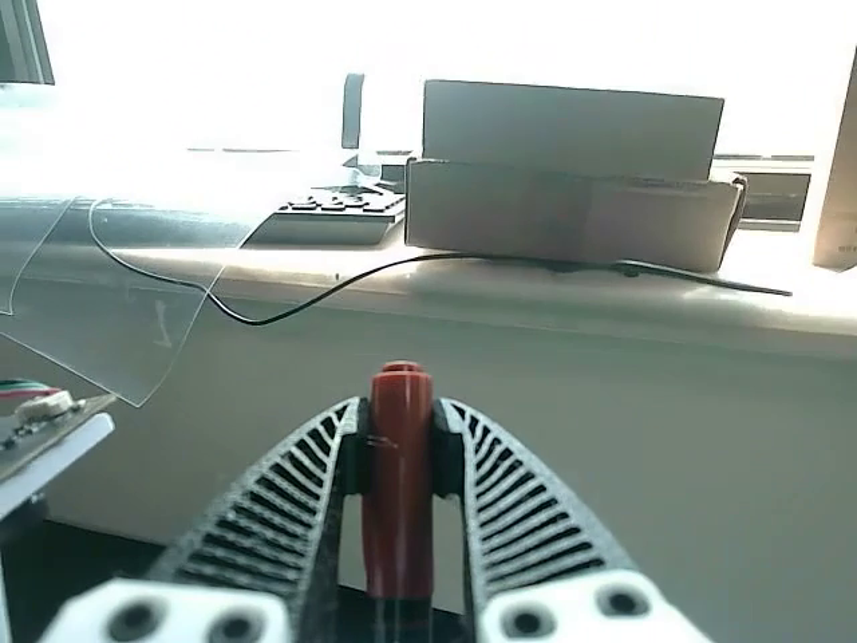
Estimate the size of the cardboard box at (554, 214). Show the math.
True size: about 18.2 cm
Edges: (407, 207), (737, 224)
Size in pixels = sqrt((737 - 407)^2 + (224 - 207)^2) = 330 px
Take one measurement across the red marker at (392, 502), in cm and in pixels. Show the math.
True size: about 1.4 cm
Edges: (363, 502), (431, 502)
Size in pixels = 431 - 363 = 68 px
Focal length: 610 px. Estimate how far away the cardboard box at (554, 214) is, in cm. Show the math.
Depth = focal length * true size / size in pixels = 610 * 18.2 / 330 = 33.6 cm
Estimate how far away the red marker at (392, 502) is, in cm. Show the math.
Depth = focal length * true size / size in pixels = 610 * 1.4 / 68 = 12.6 cm
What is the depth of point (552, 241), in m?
0.35
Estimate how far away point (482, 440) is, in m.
0.12
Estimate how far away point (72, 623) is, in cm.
6.9
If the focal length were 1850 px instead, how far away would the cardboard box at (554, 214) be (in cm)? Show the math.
Depth = focal length * true size / size in pixels = 1850 * 18.2 / 330 = 102.0 cm
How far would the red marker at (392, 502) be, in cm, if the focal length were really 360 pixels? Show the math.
Depth = focal length * true size / size in pixels = 360 * 1.4 / 68 = 7.4 cm
